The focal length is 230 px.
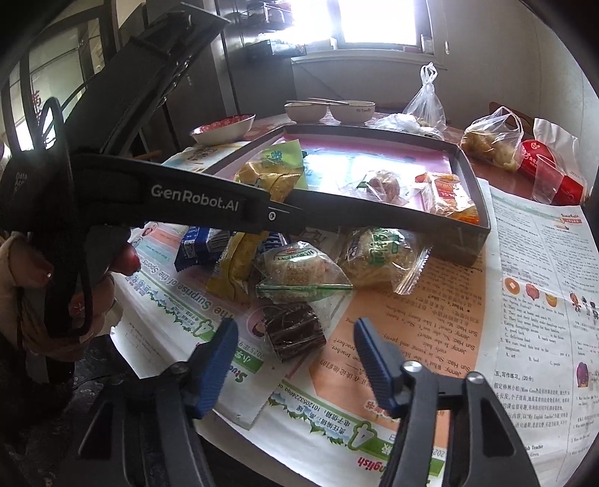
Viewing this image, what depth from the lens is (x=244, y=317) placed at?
151mm

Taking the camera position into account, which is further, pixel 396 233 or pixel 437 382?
pixel 396 233

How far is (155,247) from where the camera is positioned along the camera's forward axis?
0.224m

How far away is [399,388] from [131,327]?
20.9cm

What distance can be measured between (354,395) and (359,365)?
0.74 inches

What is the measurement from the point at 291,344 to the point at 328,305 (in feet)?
0.151

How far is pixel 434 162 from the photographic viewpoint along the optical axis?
0.261 metres

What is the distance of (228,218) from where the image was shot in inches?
3.51

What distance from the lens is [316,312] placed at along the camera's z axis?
0.397 ft

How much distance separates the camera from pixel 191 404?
0.060 meters

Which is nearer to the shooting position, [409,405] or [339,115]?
[409,405]

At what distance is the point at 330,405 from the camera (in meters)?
0.103

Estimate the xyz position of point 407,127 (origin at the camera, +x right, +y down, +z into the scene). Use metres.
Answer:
(0.202, -0.247, 0.333)

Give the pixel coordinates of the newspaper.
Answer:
(524, 300)

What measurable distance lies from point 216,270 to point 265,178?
3.11 inches

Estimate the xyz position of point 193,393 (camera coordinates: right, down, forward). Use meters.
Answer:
(-0.036, 0.046, 0.065)

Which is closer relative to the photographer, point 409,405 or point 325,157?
point 409,405

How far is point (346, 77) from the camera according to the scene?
1.004 meters
